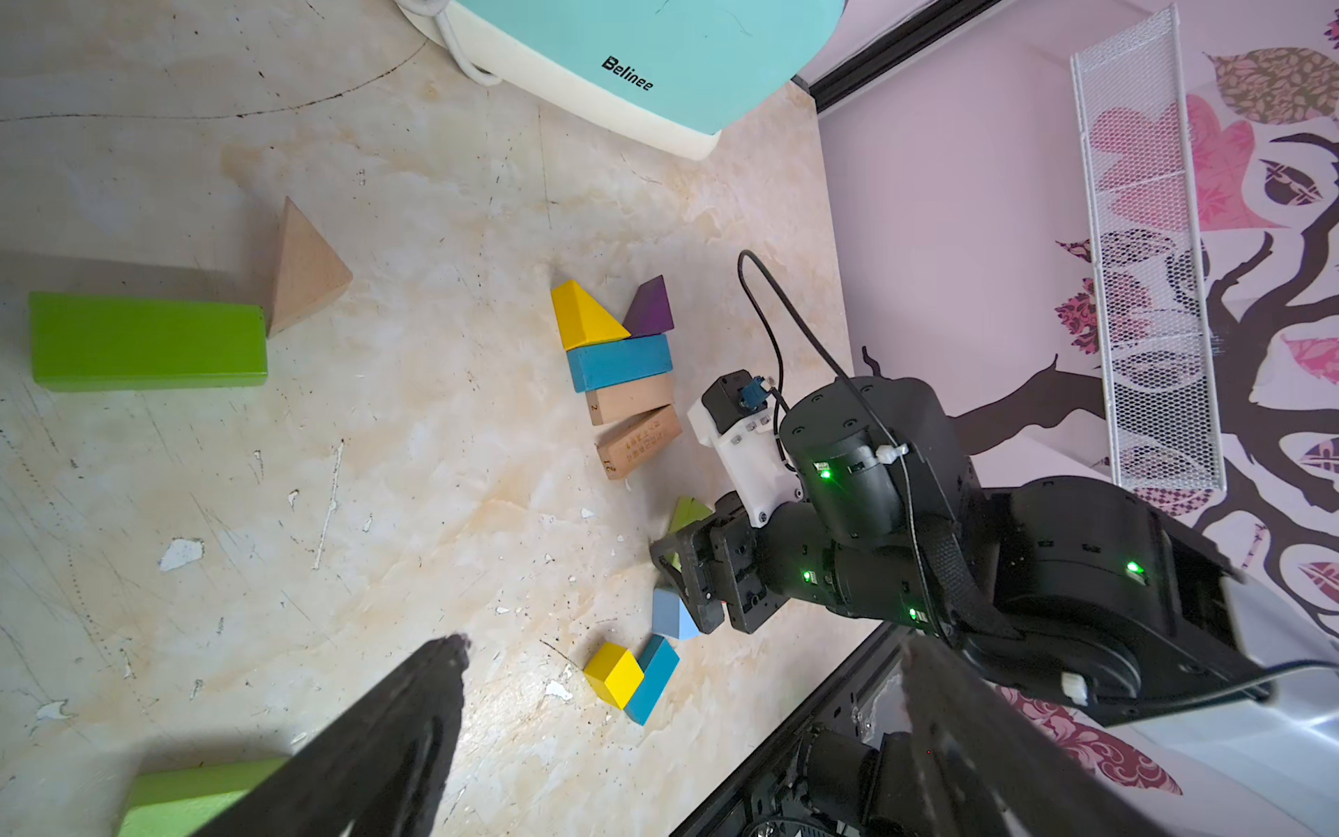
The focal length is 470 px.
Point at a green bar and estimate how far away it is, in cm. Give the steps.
Location: (123, 344)
Edge pixels: (148, 300), (148, 388)
Apparent size = 388 − 300 = 88 px
True size ≈ 3.1 cm
Distance from the camera = focal length × true size ÷ apparent size = 470 × 3.1 ÷ 88 = 16.6 cm
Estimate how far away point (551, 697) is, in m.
0.30
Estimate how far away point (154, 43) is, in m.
0.20
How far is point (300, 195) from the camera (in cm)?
23.7
